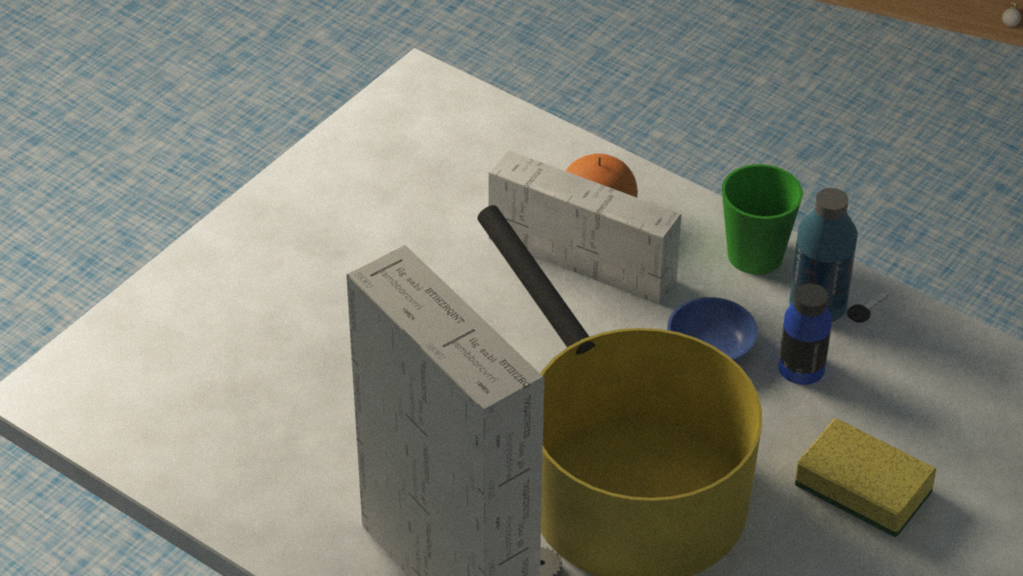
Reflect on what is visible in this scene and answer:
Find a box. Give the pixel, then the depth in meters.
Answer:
[588,226], 2.227 meters

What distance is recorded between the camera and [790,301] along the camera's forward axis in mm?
2241

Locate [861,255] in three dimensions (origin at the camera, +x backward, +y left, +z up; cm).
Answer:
(-334.2, -50.3, 4.7)

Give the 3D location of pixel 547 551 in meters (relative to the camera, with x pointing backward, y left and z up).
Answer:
(-2.015, -0.031, -0.228)

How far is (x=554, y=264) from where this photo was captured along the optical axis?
2286mm

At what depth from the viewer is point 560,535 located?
2007 millimetres

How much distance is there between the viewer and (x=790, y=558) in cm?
202.5

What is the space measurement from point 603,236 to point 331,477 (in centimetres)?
35.9

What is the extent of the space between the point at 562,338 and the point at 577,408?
0.076m

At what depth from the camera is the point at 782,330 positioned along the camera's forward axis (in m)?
2.153

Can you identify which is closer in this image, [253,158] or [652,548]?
[652,548]

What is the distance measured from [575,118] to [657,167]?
1176 mm

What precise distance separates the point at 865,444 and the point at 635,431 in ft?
0.684

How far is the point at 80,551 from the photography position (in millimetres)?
2949

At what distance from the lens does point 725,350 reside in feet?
7.214

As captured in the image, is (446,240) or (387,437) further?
(446,240)

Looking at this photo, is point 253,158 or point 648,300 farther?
point 253,158

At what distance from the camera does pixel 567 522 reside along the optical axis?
1985mm
